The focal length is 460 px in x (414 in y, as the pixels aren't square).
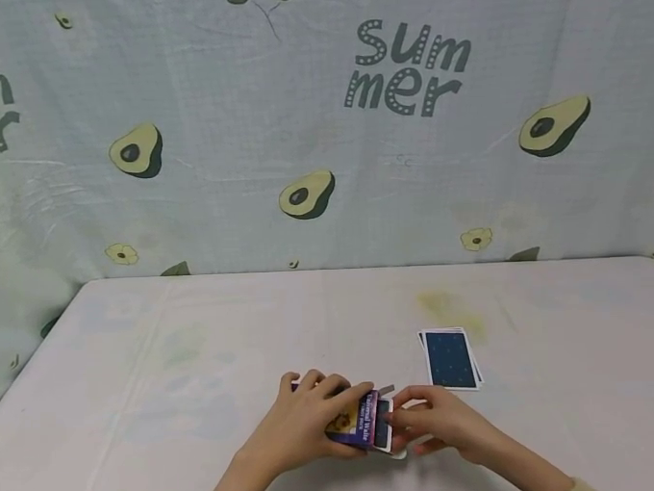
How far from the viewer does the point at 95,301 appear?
0.78 metres

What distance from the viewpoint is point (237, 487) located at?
417 millimetres

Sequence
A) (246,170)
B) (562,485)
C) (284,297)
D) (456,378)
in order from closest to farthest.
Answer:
(562,485) < (456,378) < (246,170) < (284,297)

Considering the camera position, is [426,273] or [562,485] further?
[426,273]

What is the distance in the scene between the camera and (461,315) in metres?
0.70

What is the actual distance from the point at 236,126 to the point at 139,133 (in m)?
0.14

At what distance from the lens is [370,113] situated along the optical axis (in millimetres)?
637

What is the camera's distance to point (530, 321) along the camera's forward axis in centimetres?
67.8

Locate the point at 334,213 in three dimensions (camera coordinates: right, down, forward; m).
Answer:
(0.012, -0.058, 0.744)

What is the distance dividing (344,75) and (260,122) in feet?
0.45

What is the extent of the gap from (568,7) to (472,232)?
0.37 meters

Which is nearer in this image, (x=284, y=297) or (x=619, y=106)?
(x=619, y=106)

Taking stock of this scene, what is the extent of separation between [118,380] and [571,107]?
0.75m

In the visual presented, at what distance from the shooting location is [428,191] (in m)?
0.71

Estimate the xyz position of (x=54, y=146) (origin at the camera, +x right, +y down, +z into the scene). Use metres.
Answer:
(-0.395, -0.159, 0.643)

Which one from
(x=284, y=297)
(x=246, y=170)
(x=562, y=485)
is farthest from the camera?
(x=284, y=297)

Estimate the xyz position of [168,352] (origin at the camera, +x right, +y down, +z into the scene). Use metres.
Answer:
(-0.233, 0.173, 0.676)

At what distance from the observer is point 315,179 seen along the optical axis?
0.70 metres

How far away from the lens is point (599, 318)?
67.6 cm

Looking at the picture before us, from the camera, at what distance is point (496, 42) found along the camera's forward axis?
57.1cm

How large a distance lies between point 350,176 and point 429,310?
0.842ft

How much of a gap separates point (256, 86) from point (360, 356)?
1.428 ft

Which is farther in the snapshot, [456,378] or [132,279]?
[132,279]
